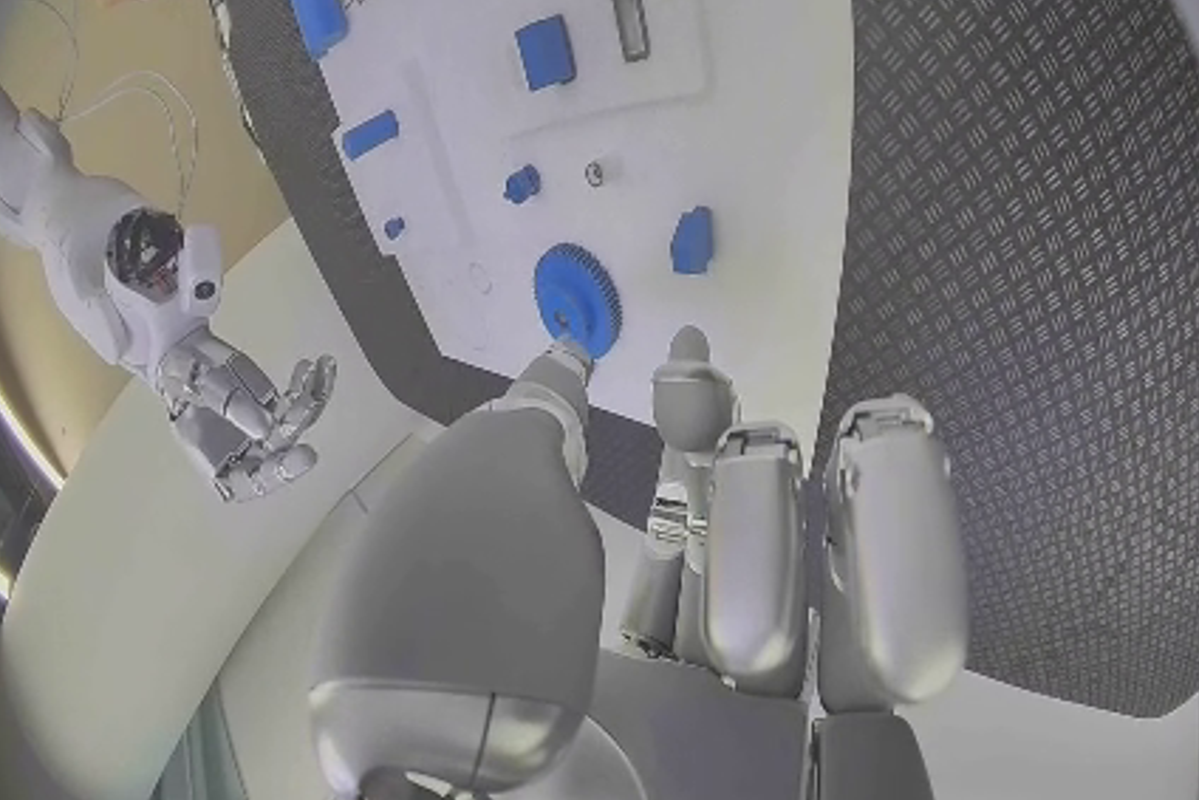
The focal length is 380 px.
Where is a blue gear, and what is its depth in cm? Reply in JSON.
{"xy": [572, 292], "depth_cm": 20.8}
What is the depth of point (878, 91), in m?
0.088
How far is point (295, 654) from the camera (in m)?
1.033
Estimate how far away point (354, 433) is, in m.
1.506
